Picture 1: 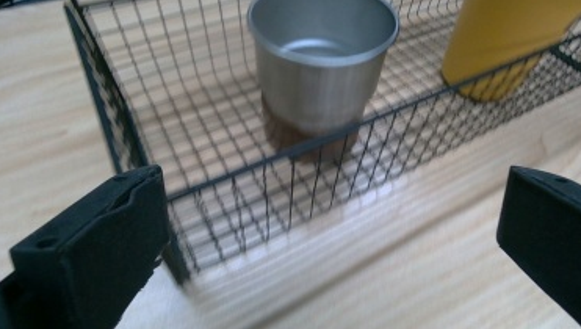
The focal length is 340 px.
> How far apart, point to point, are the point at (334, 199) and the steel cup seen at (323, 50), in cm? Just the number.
9.4
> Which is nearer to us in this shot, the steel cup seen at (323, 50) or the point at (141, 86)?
steel cup seen at (323, 50)
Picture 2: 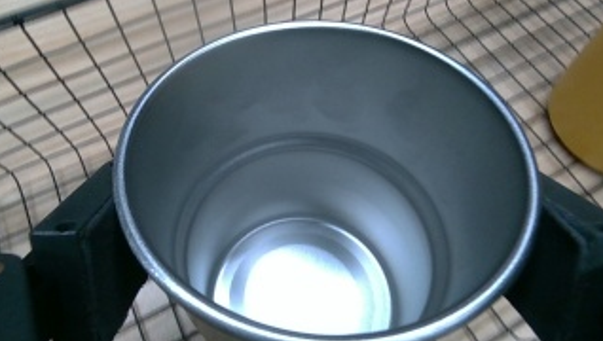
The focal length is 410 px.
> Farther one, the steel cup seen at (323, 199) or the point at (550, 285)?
steel cup seen at (323, 199)
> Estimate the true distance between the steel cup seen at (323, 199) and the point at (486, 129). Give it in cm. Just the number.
5.9
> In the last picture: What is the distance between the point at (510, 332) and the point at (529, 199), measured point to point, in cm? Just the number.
10.7
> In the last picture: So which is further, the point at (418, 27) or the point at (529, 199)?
point at (418, 27)
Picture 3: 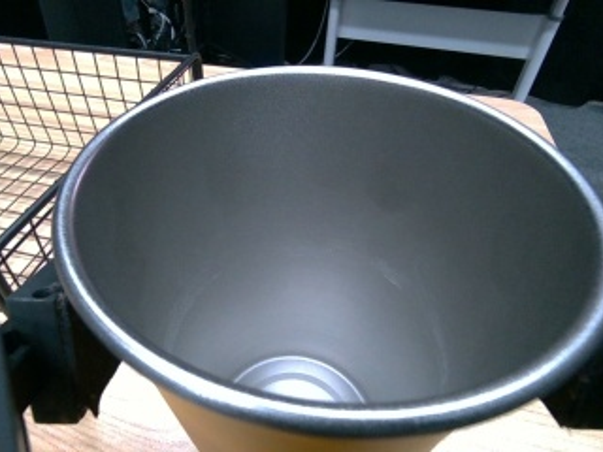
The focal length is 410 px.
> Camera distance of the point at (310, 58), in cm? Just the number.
187.5
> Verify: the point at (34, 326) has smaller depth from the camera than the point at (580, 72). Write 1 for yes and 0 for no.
1
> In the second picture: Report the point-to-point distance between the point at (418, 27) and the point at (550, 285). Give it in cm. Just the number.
17.0
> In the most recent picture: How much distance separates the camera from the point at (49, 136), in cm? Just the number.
27.7
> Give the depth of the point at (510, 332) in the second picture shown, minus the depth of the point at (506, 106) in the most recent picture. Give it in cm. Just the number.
-18.2
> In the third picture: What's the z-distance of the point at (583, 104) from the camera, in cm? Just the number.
178.9
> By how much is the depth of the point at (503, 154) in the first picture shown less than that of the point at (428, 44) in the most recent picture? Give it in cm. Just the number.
131.1
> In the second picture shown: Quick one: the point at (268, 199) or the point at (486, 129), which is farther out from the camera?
point at (268, 199)
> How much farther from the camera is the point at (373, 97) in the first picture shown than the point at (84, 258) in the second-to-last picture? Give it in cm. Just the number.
19.5
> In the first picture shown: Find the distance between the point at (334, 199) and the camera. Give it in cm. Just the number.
20.9
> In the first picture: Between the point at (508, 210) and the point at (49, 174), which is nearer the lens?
point at (508, 210)
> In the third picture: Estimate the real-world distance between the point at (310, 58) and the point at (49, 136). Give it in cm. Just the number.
175.7
